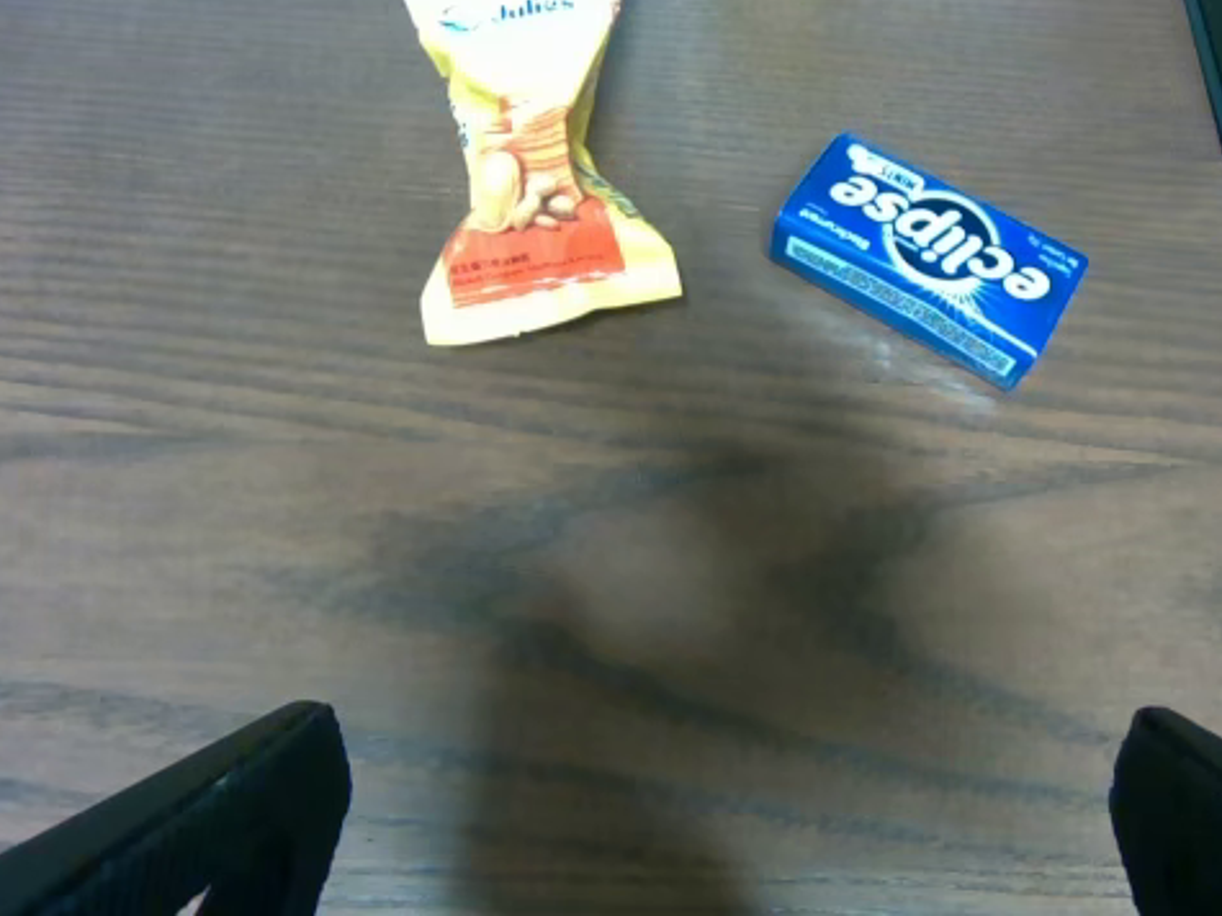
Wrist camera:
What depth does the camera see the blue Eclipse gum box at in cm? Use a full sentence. The camera's distance to the blue Eclipse gum box comes out to 21.6 cm.
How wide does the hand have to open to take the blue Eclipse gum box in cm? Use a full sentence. In reality, the blue Eclipse gum box is 3.9 cm wide.
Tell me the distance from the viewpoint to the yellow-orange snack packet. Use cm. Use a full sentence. The yellow-orange snack packet has a depth from the camera of 21.0 cm.
